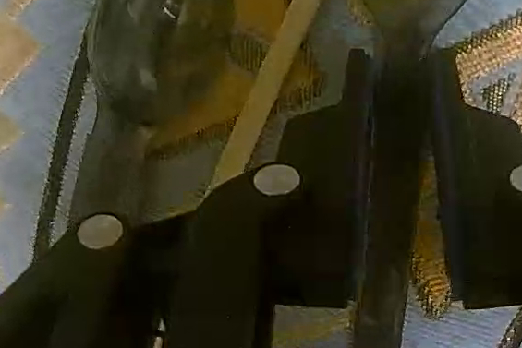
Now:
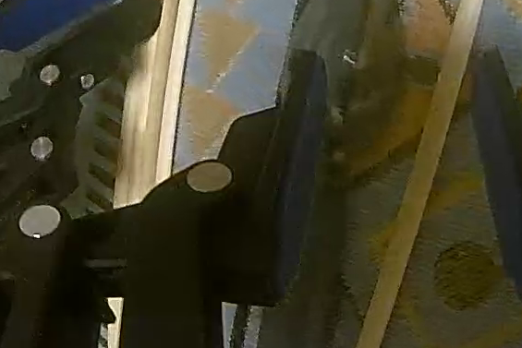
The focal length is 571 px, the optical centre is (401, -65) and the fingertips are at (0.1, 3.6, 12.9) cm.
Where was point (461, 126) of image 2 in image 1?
[279, 122]
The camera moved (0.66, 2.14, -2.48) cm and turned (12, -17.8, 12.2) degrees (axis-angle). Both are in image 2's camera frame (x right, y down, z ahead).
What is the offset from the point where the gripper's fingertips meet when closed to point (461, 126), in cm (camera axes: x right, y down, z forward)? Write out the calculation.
Match in image 1: (279, 122)
Lens distortion: significant, but it mostly cancels in the depth
Without the rotation = (279, 122) rotated by (-12, 17.8, -12.2) degrees = (514, 269)
Parallax in y = 269 - 126 = 143 px
Pixels from centre = 269 - (-65) = 334 px
Depth = (focal length × move down - pixels from centre × move ahead) / parallax = (571 × 2.14 - 334 × (-2.48)) / 143 = (1221.94 - (-828.32)) / 143 = 2050.26 / 143 = 14.3 cm
Right of the camera ≈ 1.6 cm
Down from the camera ≈ 5.0 cm
Offset = (right, down, depth) - fingertips = (1.6, 5.0, 14.3) - (0.1, 3.6, 12.9) = (1.5, 1.4, 1.4) cm
Between the fingers? maybe
